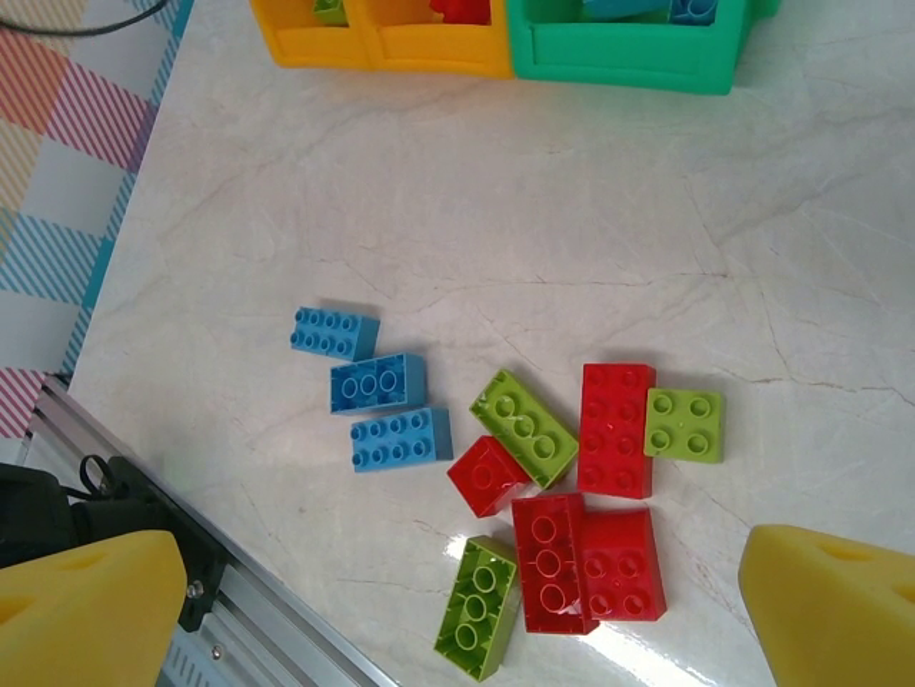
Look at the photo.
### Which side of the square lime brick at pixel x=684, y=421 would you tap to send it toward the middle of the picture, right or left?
right

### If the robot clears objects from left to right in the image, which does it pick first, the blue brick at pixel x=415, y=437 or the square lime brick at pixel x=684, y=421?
the blue brick

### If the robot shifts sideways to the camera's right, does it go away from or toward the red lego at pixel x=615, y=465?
toward

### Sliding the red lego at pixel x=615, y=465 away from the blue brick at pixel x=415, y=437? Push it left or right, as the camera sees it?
right

